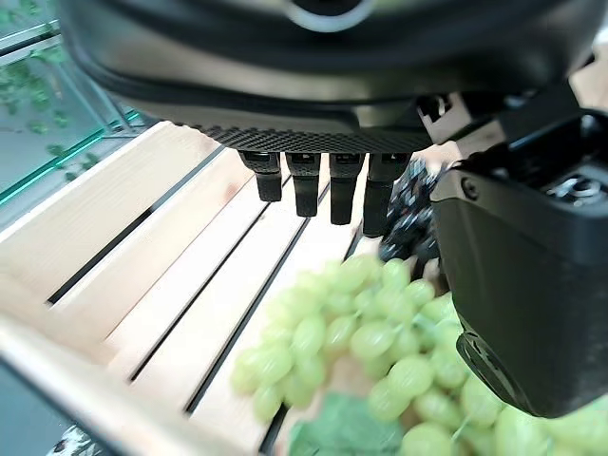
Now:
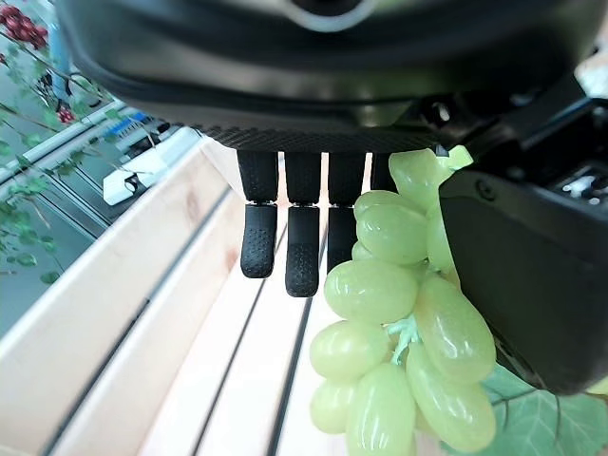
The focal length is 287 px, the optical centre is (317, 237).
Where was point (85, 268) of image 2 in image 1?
[103, 169]
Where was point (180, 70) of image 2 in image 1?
on the gripper
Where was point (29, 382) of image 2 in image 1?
[43, 250]
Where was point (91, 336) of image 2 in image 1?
[98, 228]
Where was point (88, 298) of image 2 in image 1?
[102, 196]
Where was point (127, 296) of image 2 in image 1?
[134, 203]
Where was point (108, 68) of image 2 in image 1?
on the gripper
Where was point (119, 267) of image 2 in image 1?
[131, 175]
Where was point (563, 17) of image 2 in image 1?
on the gripper
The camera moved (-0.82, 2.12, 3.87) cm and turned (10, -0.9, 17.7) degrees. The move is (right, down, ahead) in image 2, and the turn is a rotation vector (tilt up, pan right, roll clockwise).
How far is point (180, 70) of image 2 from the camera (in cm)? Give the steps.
Match in image 1: it moves with the camera, so can't triangulate
Depth ~ 5.4 cm
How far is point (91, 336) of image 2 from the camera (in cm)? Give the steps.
Match in image 1: (98, 228)
Lens distortion: small
Corrected for the turn = (98, 228) rotated by (-10, 0.9, -17.7) degrees = (114, 345)
Parallax in x = 114 - 91 = 23 px
Pixels from centre = 114 - 317 = -203 px
Depth = (focal length * move right - pixels from centre * move ahead) / parallax = (287 * (-0.82) - (-203) * 3.87) / 23 = (-235.34 - (-785.61)) / 23 = 550.27 / 23 = 23.9 cm
